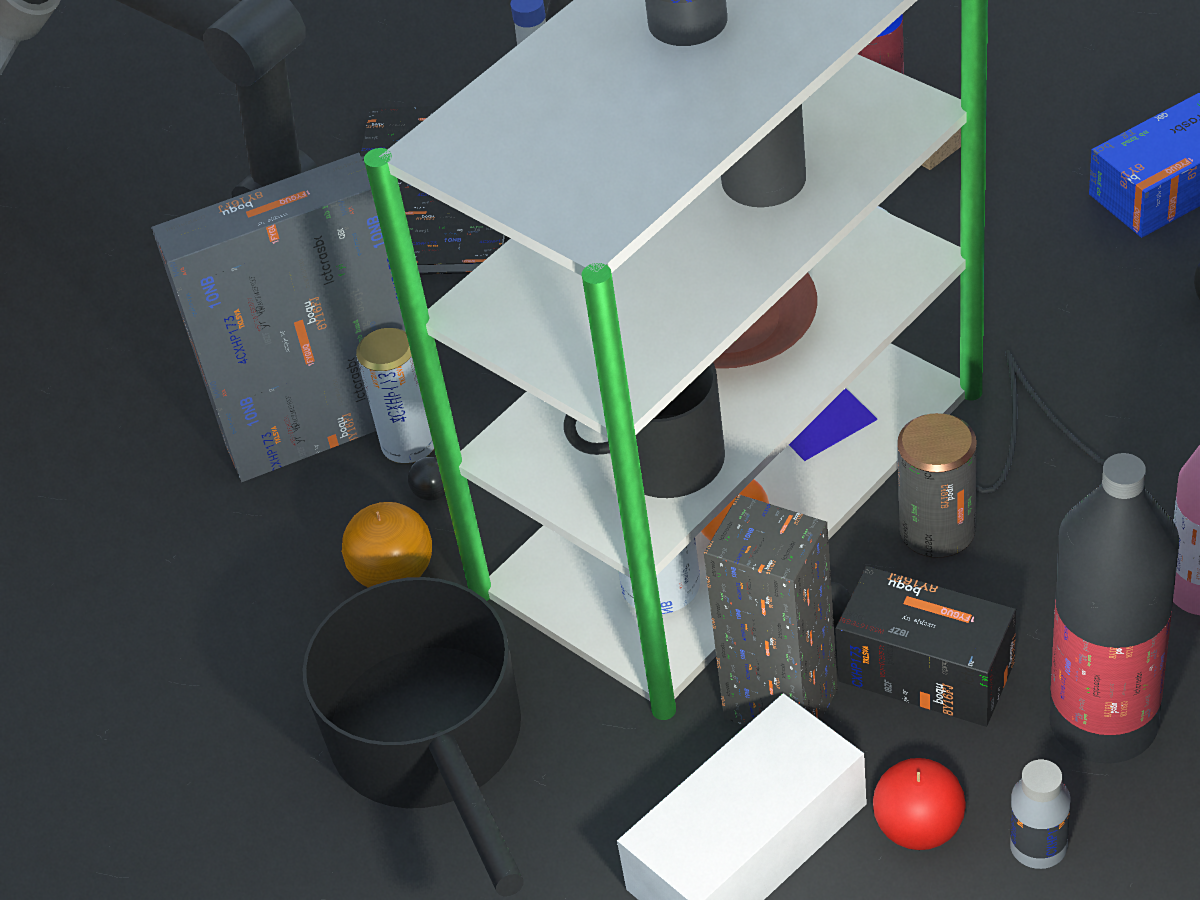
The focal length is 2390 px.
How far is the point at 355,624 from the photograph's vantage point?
201.6 cm

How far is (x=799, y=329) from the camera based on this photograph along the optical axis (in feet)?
6.581

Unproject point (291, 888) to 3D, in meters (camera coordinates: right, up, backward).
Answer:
(-0.249, -0.354, -1.926)

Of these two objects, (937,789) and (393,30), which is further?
(393,30)

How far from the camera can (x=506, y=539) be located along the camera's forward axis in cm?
214.5

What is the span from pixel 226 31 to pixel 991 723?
33.82 inches

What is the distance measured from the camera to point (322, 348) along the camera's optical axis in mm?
2151

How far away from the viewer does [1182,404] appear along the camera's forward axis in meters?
2.163

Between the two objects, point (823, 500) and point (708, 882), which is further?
point (823, 500)

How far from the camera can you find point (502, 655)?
2.004 meters

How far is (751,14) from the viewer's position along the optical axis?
178.9 centimetres

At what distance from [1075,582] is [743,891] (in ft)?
1.141

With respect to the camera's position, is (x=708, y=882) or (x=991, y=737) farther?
(x=991, y=737)

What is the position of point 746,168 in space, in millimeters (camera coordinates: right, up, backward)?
(114, 220, -1865)

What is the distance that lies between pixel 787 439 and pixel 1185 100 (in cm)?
66.4

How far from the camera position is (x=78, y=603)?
2.150 m

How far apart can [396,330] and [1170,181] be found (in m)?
0.753
